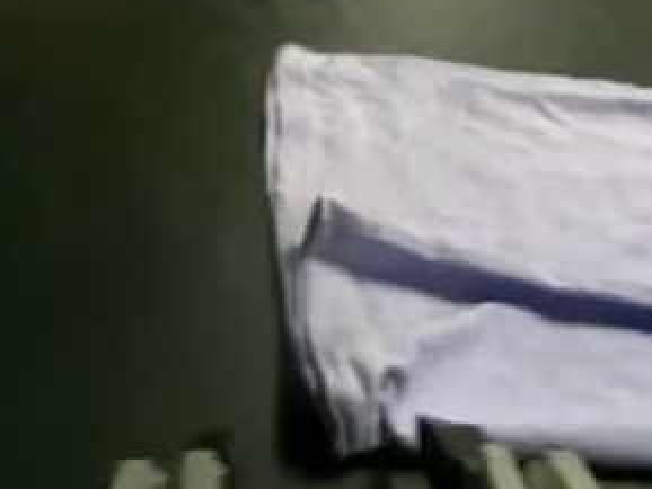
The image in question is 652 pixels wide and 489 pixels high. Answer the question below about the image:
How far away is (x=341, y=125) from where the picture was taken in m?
0.407

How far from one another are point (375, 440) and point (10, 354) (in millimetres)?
137

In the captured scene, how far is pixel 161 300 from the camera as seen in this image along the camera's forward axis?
0.974 feet

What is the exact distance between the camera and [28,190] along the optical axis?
0.342 meters

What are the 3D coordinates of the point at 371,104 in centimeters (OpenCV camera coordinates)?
(2.6, -8.0, 42.8)

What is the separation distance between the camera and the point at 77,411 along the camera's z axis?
0.827 ft

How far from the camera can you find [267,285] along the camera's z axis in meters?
0.311

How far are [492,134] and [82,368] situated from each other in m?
0.260

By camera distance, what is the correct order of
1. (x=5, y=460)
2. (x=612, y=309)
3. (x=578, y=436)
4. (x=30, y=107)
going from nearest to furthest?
(x=5, y=460) < (x=578, y=436) < (x=612, y=309) < (x=30, y=107)

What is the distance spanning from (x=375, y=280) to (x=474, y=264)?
0.135ft

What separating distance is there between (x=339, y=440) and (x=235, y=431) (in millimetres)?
36

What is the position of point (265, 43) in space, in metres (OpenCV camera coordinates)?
(-0.040, -0.131, 0.487)

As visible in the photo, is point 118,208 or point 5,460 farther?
point 118,208

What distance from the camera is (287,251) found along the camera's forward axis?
1.058 ft

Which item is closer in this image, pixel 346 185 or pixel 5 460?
pixel 5 460

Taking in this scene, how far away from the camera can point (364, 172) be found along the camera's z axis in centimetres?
37.4

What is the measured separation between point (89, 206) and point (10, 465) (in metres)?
0.138

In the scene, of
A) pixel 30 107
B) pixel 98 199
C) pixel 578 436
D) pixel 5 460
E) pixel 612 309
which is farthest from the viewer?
pixel 30 107

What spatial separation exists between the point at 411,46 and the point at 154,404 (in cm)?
33.7

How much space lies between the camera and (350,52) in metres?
0.489

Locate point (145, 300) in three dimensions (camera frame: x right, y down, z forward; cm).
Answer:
(-7.3, 2.3, 29.6)

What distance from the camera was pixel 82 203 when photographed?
338mm

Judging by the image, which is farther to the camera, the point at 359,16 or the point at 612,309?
the point at 359,16
